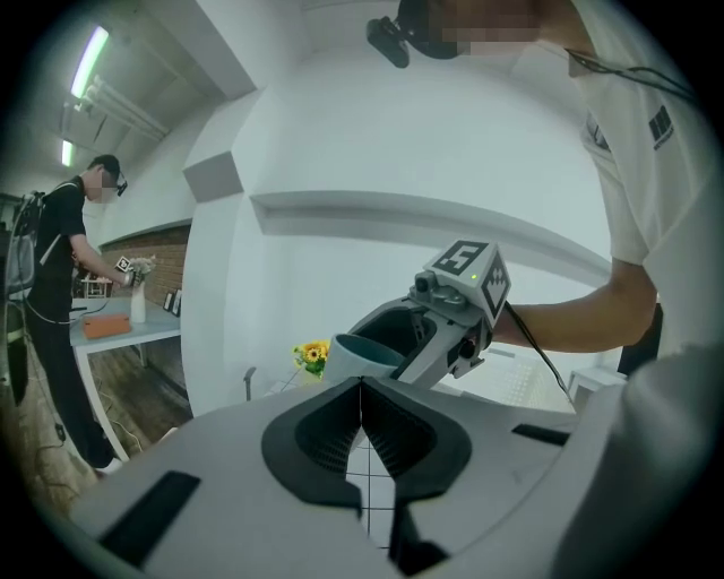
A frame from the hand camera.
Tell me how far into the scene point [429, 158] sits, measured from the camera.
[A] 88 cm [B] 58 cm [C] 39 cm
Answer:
B
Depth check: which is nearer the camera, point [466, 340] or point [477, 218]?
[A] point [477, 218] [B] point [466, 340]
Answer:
B
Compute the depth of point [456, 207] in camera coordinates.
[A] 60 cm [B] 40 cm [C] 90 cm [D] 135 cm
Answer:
A
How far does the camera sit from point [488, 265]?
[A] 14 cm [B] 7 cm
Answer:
A
